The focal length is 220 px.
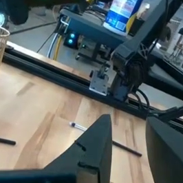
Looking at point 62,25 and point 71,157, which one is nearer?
point 71,157

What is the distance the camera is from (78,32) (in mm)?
904

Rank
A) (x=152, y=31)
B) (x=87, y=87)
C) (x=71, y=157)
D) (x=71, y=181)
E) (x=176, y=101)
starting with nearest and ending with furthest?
1. (x=71, y=181)
2. (x=71, y=157)
3. (x=152, y=31)
4. (x=87, y=87)
5. (x=176, y=101)

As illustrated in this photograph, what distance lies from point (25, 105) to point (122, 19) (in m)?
0.560

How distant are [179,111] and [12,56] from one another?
1.529 ft

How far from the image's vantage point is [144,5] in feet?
2.676

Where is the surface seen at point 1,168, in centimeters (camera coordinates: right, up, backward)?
(-11.3, -9.7, -29.2)

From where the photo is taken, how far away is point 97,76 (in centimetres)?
63.8

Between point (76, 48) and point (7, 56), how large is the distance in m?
2.994

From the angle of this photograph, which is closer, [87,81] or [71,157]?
[71,157]

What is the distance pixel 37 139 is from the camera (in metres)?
0.368

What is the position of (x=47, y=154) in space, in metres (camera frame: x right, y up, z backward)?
(-0.065, -0.096, -0.348)

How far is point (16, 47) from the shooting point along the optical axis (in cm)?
69.8

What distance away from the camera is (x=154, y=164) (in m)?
0.088

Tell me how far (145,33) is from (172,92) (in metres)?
0.414

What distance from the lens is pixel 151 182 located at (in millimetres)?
377

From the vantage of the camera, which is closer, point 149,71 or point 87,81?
point 87,81

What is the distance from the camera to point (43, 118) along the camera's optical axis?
431 mm

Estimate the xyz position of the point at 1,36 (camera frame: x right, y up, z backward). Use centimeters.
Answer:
(-17.5, 10.8, -45.1)

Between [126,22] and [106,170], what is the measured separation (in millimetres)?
833

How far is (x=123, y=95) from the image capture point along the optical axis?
23.72 inches

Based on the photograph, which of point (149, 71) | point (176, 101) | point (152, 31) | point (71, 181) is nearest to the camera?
point (71, 181)

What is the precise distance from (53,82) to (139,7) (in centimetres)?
47.2
